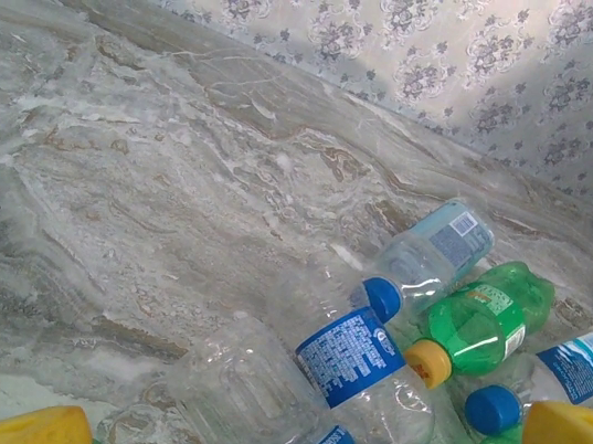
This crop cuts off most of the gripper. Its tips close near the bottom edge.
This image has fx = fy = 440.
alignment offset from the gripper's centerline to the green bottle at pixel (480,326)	12.2 cm to the right / 9.3 cm down
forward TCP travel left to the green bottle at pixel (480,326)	18.1 cm
